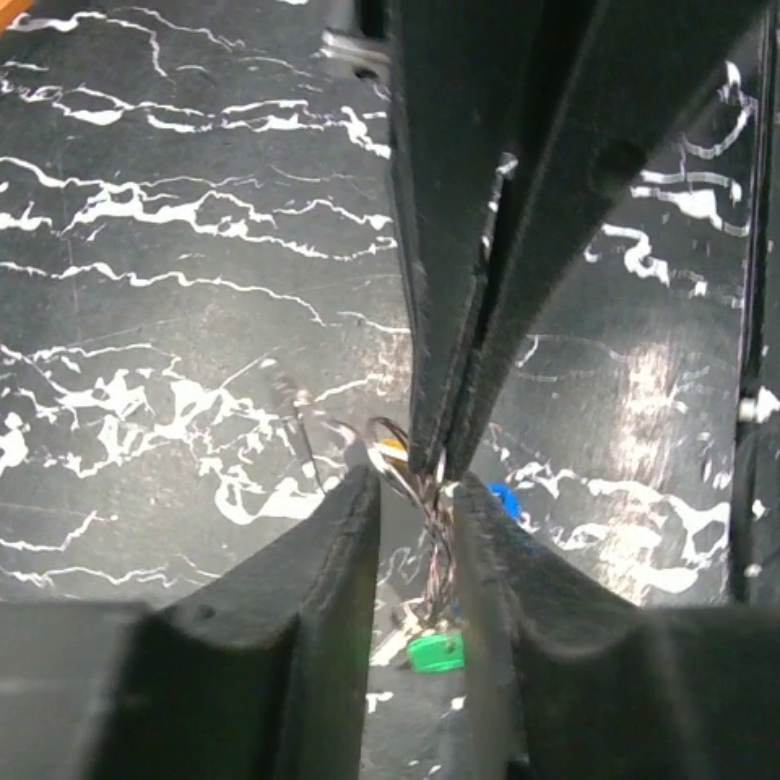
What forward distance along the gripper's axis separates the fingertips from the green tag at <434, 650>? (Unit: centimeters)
1.9

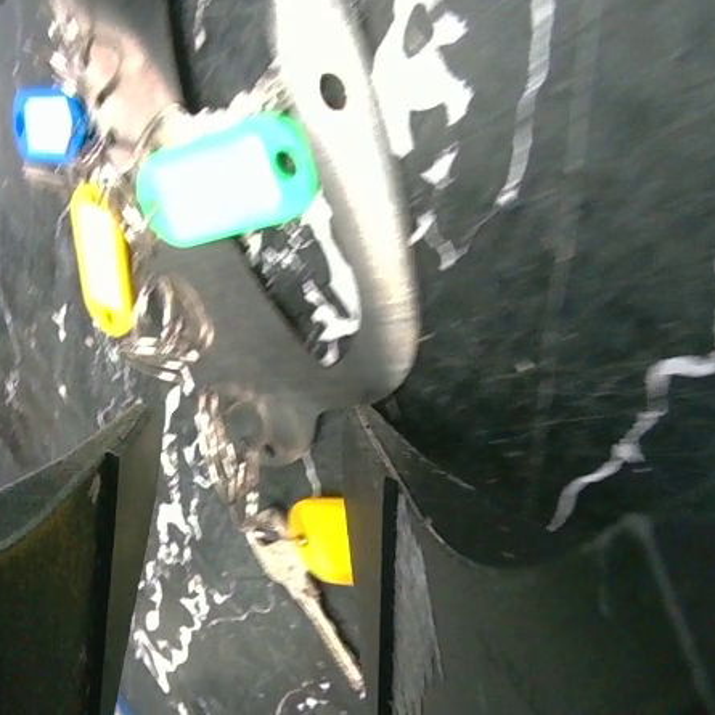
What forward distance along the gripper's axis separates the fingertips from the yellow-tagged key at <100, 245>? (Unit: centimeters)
7.0

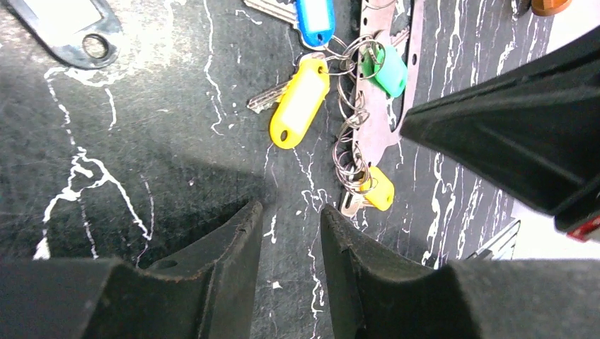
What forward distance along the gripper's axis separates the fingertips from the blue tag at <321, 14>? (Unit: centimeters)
7.3

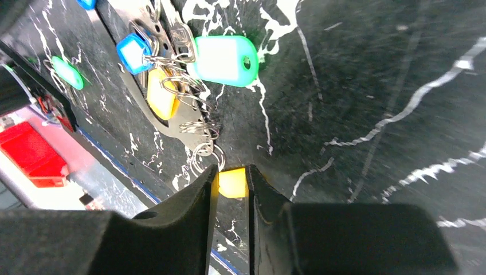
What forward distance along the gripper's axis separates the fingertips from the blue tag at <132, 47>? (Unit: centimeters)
6.2

